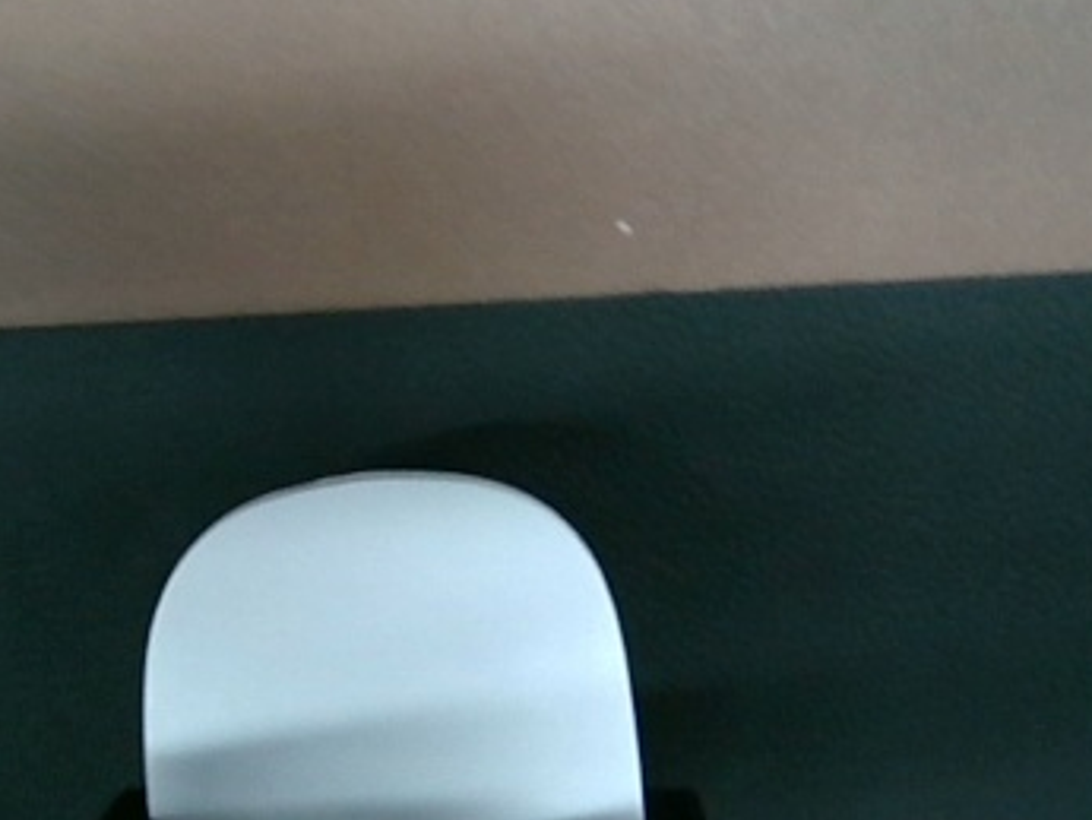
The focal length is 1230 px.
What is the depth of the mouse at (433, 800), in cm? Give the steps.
True size ≈ 5.9 cm
Edge pixels: (151, 813), (641, 792)
Size in the image = √((641 - 151)² + (813 - 792)²) = 490 px
Depth = focal length × true size / size in the image = 1230 × 5.9 / 490 = 14.8 cm
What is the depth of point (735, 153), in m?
0.159
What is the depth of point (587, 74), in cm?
15.5
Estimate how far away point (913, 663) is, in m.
0.180
